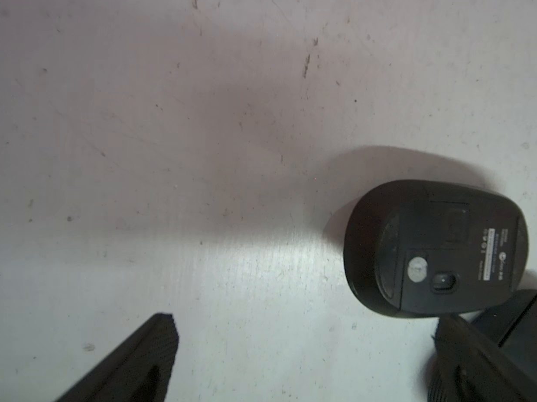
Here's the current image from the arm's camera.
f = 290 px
What length does the black mouse @ (437, 239) have? -> 89 mm.
distance from camera to the black mouse @ (437, 239)? -> 129 mm.
